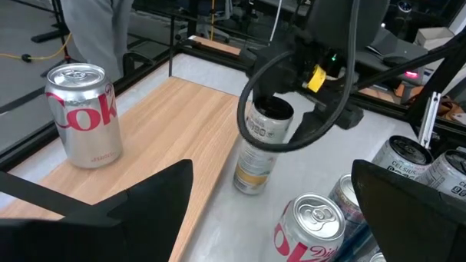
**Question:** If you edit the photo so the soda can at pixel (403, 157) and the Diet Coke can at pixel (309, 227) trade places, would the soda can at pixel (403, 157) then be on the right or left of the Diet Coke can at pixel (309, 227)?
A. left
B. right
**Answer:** A.

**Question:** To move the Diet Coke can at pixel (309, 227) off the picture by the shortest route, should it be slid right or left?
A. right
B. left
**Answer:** A.

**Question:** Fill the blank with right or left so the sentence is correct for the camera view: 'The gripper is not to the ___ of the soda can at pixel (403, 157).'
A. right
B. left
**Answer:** A.

